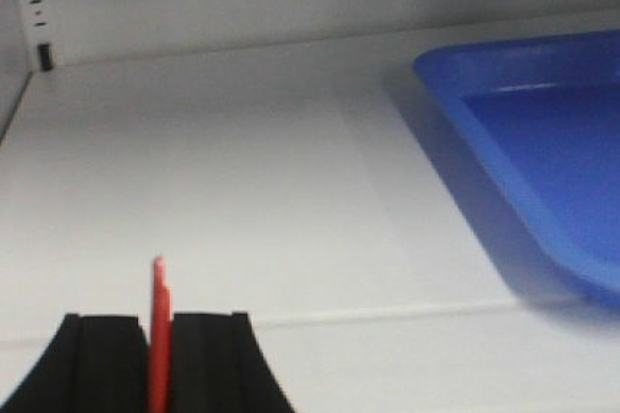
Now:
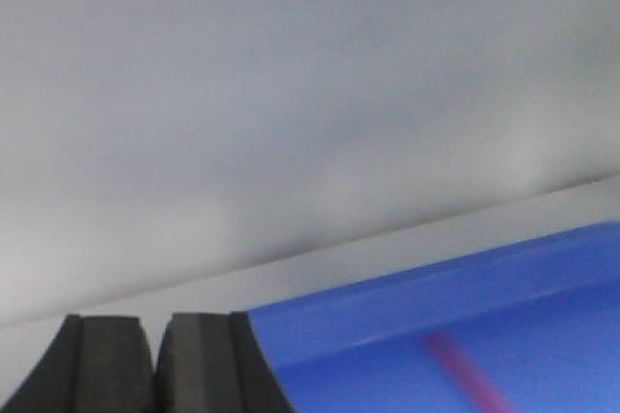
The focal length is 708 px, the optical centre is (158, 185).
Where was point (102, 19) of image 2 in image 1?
out of view
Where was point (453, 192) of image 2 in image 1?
out of view
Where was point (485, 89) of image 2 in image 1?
out of view
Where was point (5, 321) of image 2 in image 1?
[242, 46]
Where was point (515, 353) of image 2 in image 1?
out of view
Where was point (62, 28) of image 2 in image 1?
out of view
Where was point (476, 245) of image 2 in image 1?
out of view
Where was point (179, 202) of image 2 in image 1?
out of view
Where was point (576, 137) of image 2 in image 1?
out of view
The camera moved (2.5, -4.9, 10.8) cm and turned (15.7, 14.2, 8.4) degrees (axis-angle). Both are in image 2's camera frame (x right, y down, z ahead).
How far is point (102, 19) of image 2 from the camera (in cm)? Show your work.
In image 1: out of view, so can't triangulate
Estimated depth ≈ 49.5 cm
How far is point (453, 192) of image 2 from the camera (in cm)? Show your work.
In image 1: out of view, so can't triangulate
Estimated depth ≈ 61.9 cm
